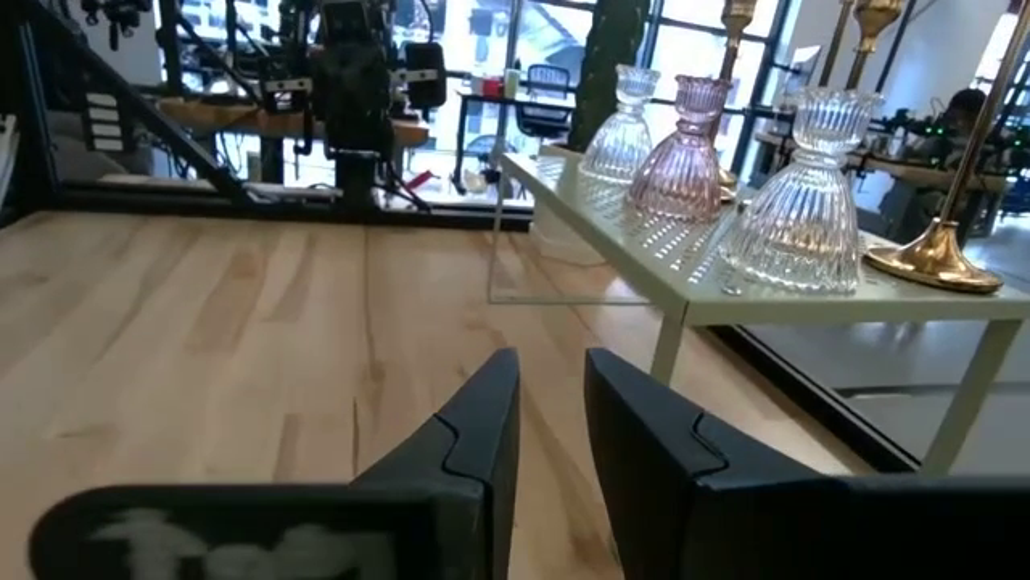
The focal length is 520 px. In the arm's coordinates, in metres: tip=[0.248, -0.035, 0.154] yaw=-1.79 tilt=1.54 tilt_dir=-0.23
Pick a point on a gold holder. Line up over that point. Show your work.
Gold holder: at (927, 263)
Going straight down, the gripper lands: below the image
Offset right in the image: about 0.220 m
Offset up in the image: about 0.173 m
Image right, in the arm's axes = (cos(yaw), sin(yaw)) = (cos(-1.79), sin(-1.79)) = (-0.217, -0.976)
Image up, in the arm's axes = (-sin(yaw), cos(yaw)) = (0.976, -0.217)
Move = offset right * image right + offset up * image up = 0.220 * (-0.217, -0.976) + 0.173 * (0.976, -0.217) = (0.121, -0.252) m
Goal = tip + move = (0.248, -0.035) + (0.121, -0.252) = (0.369, -0.287) m
Distance to move = sqrt(0.121^2 + (-0.252)^2) = 0.280 m
Lined up before moving (within 0.02 m)? 0.280 >= 0.02, so no
